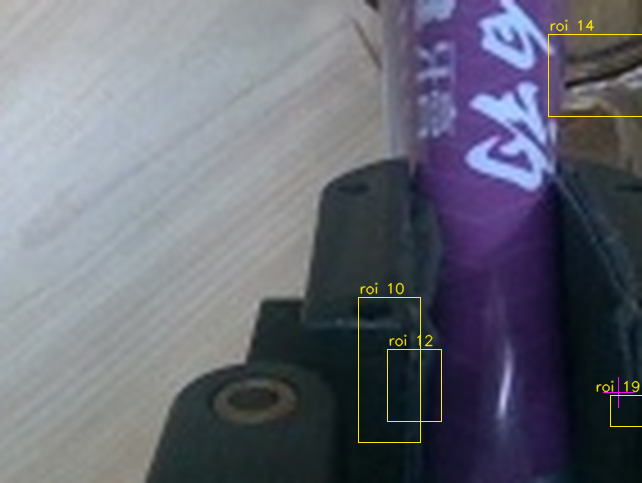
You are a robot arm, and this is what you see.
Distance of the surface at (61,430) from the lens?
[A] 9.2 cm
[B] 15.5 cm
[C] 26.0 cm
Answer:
C
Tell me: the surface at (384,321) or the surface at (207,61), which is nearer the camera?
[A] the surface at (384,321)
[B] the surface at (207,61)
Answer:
A
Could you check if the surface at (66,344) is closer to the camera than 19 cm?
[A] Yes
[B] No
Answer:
B
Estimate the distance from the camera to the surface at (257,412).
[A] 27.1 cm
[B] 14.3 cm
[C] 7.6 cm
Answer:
C
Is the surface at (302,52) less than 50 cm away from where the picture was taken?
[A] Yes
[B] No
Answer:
A
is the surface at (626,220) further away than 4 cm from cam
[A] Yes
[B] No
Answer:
A
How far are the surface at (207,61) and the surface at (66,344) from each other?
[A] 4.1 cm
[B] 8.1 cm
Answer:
B
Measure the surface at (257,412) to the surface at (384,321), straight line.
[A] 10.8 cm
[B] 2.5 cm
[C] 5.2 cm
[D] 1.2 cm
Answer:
D
